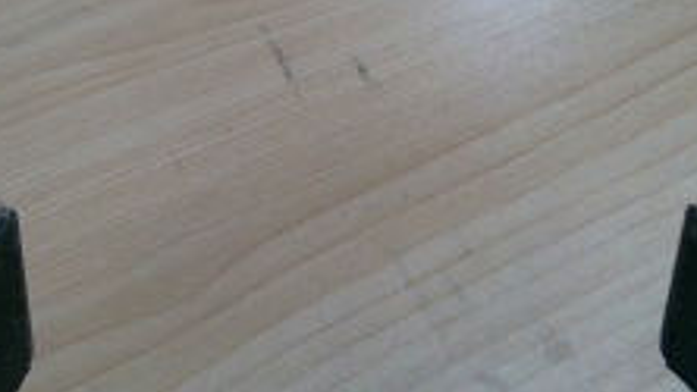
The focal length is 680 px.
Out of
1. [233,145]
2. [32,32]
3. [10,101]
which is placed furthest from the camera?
[32,32]

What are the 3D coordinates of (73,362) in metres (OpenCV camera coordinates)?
(-0.071, 0.043, 0.168)

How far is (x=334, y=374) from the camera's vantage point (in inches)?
6.28

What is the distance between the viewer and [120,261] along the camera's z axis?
0.184 m

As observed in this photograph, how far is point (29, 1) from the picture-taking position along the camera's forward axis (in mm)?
262

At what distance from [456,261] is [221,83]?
99 millimetres

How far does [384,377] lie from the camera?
0.518 ft

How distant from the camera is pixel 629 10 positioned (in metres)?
0.217

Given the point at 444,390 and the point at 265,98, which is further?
the point at 265,98

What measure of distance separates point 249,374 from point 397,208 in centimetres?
5.8

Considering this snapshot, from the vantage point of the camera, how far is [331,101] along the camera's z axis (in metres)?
0.210

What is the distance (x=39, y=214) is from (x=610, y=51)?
17.7 cm

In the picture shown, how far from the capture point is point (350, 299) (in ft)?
0.559

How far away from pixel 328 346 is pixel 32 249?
9.4cm

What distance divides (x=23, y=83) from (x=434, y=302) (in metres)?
0.166

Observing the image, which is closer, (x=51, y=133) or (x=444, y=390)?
(x=444, y=390)

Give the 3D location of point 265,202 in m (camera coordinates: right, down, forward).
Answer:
(-0.024, 0.002, 0.191)

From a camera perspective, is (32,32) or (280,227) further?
(32,32)

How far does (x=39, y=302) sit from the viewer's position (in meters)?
0.179

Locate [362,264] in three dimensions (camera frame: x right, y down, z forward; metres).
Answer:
(0.003, 0.018, 0.176)

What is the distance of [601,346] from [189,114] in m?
0.134

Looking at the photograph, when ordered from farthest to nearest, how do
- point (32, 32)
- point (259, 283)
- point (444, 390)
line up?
1. point (32, 32)
2. point (259, 283)
3. point (444, 390)

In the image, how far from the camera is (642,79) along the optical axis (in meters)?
0.200
